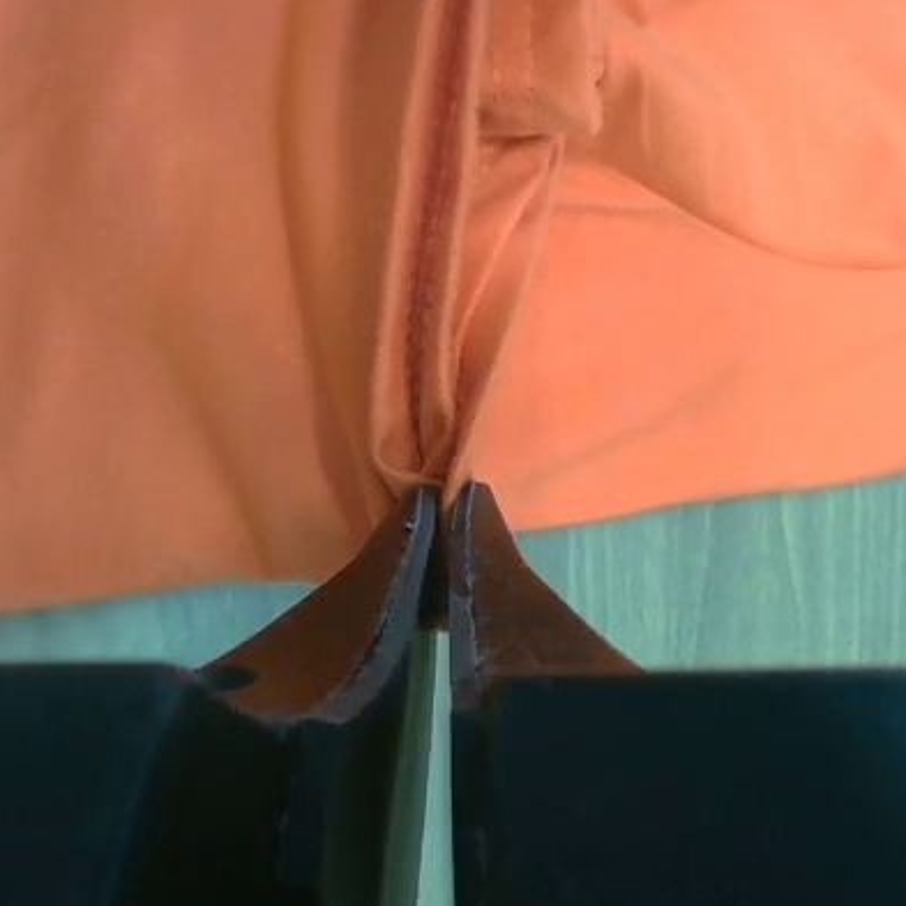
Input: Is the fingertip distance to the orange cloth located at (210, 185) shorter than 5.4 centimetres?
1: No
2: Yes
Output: 1
